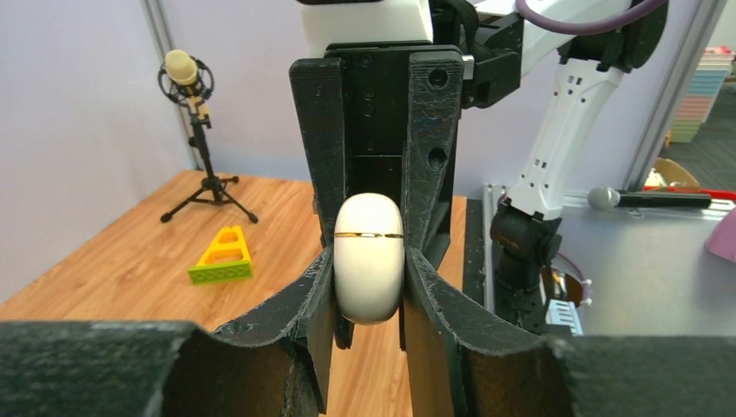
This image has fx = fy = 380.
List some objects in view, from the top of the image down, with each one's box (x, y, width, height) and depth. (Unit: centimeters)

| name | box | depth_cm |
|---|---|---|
| microphone on black tripod | [158, 50, 100, 173] | 66.3 |
| cardboard box | [654, 158, 46, 31] | 212.9 |
| black handheld microphone | [588, 186, 124, 24] | 74.1 |
| yellow plastic block | [188, 226, 65, 59] | 66.3 |

